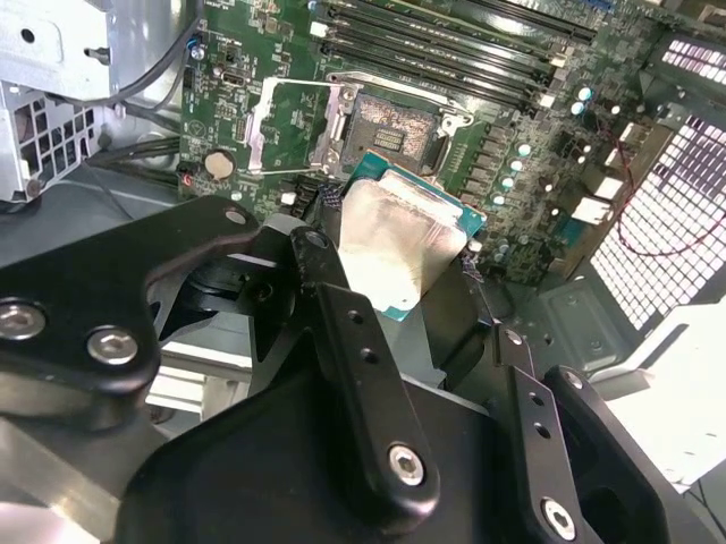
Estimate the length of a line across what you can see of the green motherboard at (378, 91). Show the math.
True span ≈ 27.9 cm
Endpoints: (202, 47), (610, 150)
Apparent span = √((610 − 202)² + (150 − 47)²) = 421 px
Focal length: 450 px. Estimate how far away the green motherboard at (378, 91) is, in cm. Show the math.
Depth = focal length × true span ÷ apparent span = 450 × 27.9 ÷ 421 = 29.8 cm
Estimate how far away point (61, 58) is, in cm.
21.3
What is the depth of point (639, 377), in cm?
25.2
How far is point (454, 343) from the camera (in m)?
0.13
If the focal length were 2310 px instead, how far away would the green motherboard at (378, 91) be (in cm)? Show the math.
Depth = focal length × true span ÷ apparent span = 2310 × 27.9 ÷ 421 = 153.1 cm
